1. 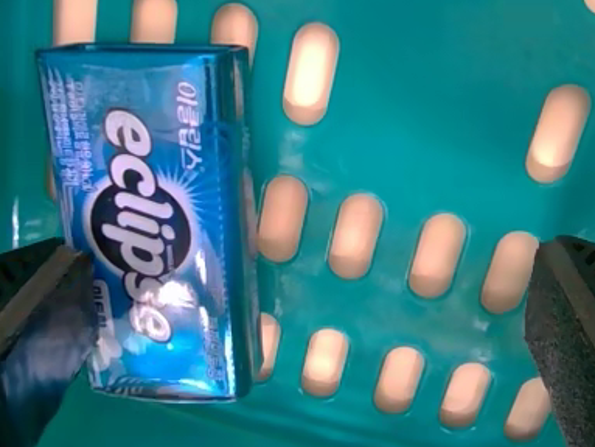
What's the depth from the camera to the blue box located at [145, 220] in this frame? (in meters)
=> 0.127 m
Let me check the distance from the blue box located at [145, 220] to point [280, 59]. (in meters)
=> 0.045 m
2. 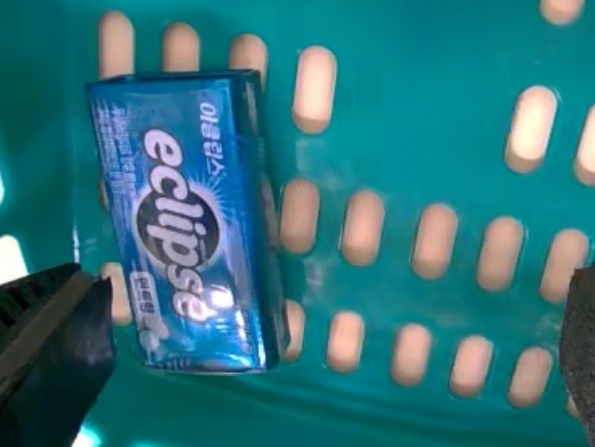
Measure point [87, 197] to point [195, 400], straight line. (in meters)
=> 0.070 m
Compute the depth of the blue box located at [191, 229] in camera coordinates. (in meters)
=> 0.162 m
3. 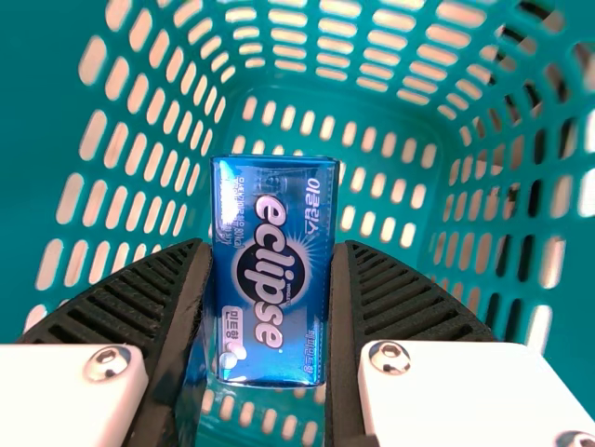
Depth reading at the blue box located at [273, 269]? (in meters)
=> 0.112 m
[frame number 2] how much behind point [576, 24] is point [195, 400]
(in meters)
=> 0.058 m
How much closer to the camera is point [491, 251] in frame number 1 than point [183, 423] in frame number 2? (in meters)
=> 0.053 m
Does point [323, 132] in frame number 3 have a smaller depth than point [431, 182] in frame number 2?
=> No
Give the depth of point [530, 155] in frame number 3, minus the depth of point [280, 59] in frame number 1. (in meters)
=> 0.066 m
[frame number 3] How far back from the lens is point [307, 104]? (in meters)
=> 0.322 m
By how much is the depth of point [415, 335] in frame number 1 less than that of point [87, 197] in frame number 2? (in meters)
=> 0.039 m
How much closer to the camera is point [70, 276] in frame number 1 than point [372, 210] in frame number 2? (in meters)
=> 0.058 m
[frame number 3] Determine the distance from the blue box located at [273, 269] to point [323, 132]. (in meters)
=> 0.230 m
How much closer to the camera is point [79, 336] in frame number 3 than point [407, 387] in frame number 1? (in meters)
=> 0.084 m
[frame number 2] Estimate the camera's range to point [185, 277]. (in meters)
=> 0.167 m
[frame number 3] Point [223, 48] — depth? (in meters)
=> 0.265 m
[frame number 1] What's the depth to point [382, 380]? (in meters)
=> 0.161 m
